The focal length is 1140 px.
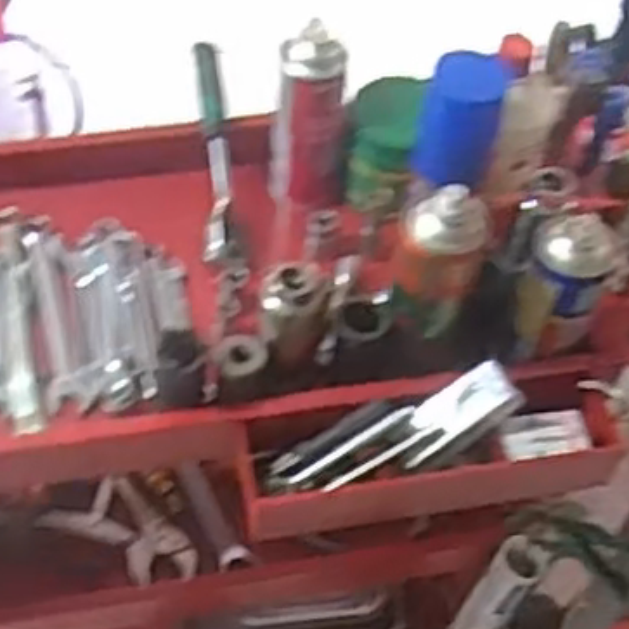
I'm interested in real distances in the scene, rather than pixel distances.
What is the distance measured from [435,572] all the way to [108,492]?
0.440 m

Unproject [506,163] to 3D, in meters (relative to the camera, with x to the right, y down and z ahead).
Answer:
(0.159, -0.124, 0.957)

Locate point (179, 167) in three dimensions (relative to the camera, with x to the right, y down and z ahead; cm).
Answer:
(-12.5, -13.6, 106.0)

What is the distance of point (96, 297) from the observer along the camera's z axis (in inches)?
39.09

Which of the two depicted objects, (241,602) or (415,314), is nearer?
(415,314)

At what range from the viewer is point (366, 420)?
884 mm

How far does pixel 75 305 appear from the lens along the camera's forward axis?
0.989 metres

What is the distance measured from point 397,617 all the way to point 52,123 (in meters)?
0.943

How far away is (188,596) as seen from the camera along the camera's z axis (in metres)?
1.375

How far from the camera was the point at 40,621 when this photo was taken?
49.73 inches

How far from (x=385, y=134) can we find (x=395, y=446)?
30.3cm

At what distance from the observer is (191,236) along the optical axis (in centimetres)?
106.5

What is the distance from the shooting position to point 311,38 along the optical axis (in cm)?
97.0

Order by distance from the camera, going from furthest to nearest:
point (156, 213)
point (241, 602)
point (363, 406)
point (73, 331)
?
point (241, 602)
point (156, 213)
point (73, 331)
point (363, 406)

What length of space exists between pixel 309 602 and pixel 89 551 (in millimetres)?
323

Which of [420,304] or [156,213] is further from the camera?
[156,213]

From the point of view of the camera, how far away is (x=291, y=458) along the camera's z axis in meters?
0.891

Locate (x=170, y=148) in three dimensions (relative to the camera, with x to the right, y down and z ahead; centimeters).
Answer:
(-13.3, -15.3, 105.8)

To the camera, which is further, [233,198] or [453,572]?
[453,572]

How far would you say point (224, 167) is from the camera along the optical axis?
105.1 centimetres

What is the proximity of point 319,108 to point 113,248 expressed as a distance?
0.223 m

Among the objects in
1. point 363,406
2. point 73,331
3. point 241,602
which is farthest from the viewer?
point 241,602

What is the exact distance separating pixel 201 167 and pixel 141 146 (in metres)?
0.058
